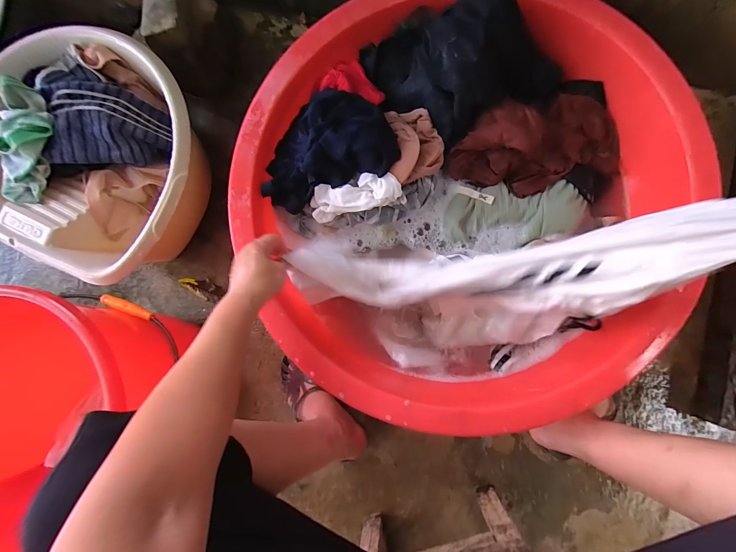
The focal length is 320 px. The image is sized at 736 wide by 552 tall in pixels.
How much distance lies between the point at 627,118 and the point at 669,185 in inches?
4.80

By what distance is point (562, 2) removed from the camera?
0.485 meters

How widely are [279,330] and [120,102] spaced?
0.492 m

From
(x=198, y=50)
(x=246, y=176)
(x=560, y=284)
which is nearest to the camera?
(x=560, y=284)

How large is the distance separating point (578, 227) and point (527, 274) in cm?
23.2

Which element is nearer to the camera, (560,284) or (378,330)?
(560,284)

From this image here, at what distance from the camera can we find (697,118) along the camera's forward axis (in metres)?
0.439

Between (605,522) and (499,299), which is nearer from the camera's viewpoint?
(499,299)

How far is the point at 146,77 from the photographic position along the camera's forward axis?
59.6 cm

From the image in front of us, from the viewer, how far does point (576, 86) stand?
1.779 ft

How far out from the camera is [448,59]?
1.547ft

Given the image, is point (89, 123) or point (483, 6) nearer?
point (483, 6)

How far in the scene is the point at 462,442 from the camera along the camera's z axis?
0.589 metres

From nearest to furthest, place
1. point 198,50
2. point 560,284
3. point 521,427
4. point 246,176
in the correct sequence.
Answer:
point 560,284 → point 521,427 → point 246,176 → point 198,50

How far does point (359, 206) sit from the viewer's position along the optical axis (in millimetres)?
515

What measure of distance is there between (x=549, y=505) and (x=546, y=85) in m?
0.707

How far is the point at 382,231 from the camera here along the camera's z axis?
1.811ft

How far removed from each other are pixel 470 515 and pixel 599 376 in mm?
340

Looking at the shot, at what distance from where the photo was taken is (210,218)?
69.1cm

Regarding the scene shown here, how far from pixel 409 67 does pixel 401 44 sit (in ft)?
0.109

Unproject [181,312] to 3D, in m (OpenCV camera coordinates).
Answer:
(-0.379, 0.074, 0.655)

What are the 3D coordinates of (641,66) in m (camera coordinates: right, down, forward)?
(0.389, -0.299, 0.459)

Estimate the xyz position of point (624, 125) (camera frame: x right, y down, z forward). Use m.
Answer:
(0.407, -0.239, 0.513)
